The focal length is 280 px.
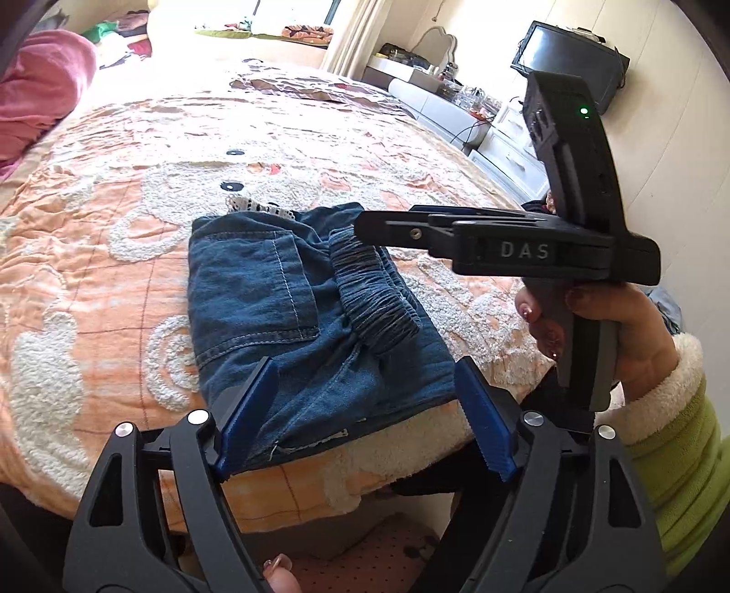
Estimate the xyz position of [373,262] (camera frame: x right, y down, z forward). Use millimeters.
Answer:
(6, -20, 197)

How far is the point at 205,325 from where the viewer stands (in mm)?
144

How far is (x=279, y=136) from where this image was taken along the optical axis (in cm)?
46.3

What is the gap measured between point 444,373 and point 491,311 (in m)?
0.140

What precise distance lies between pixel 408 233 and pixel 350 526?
483 mm

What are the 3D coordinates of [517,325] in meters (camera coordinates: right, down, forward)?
(0.187, 0.043, 0.307)

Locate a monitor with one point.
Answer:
(566, 59)

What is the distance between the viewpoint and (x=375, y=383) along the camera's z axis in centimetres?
15.4

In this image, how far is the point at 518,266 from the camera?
9.1 centimetres

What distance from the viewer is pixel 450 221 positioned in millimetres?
109

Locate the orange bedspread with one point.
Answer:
(114, 274)

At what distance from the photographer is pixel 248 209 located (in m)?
0.225

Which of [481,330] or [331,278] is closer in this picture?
[331,278]

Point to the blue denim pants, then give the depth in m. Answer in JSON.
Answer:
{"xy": [292, 310], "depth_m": 0.155}

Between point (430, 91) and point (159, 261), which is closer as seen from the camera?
point (159, 261)

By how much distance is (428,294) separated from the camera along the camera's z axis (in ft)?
0.961

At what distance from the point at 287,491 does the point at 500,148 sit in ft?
5.699

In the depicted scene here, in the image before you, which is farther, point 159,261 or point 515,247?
point 159,261

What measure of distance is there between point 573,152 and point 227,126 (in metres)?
0.574

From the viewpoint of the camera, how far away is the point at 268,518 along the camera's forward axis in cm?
14.0
